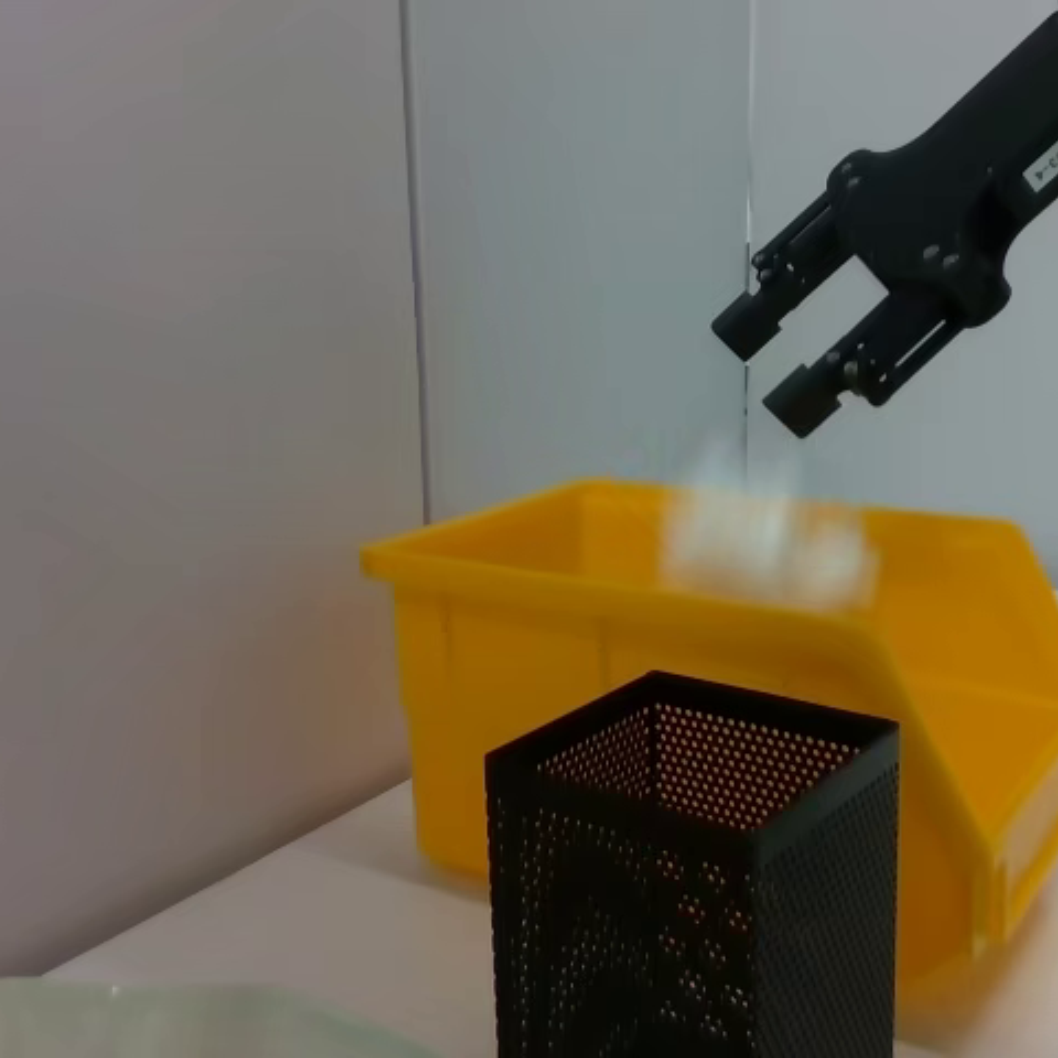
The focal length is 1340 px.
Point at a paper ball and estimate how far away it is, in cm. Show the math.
Position in the image: (765, 541)
Edges: (667, 514), (868, 545)
Apparent size = √((868 - 667)² + (545 - 514)²) = 203 px
Physical size ≈ 7.9 cm
Distance = focal length × physical size / apparent size = 1340 × 7.9 / 203 = 52.1 cm
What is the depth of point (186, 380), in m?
0.435
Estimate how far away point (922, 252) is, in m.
0.357
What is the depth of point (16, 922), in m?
0.406
